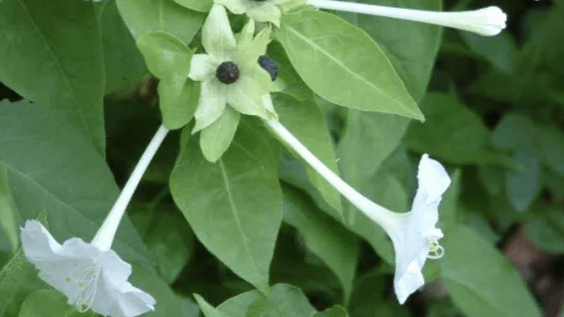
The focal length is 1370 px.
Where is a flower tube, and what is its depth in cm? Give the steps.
Position in the image: (434, 18)
Edge pixels: (306, 2), (504, 23)
Size in the image = sqrt((504 - 306)**2 + (23 - 2)**2) = 199 px
Real size ~ 4.8 cm
Depth = focal length * real size / size in the image = 1370 * 4.8 / 199 = 33.0 cm
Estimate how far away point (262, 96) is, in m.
0.314
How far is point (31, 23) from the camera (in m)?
0.336
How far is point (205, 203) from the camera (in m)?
0.328
